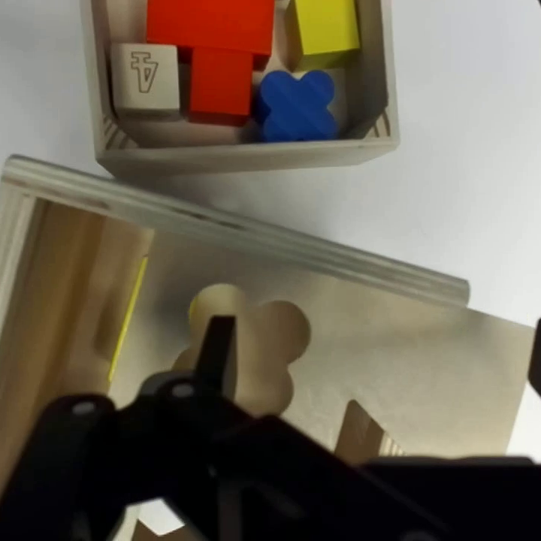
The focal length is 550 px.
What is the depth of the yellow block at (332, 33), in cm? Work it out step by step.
Real size: about 3.5 cm
Edge pixels: (287, 35), (357, 32)
Apparent size = sqrt((357 - 287)^2 + (35 - 32)^2) = 70 px
Depth = focal length * real size / apparent size = 550 * 3.5 / 70 = 27.5 cm
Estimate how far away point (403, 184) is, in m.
0.310
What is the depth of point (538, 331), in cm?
15.5
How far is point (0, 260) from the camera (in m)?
0.154
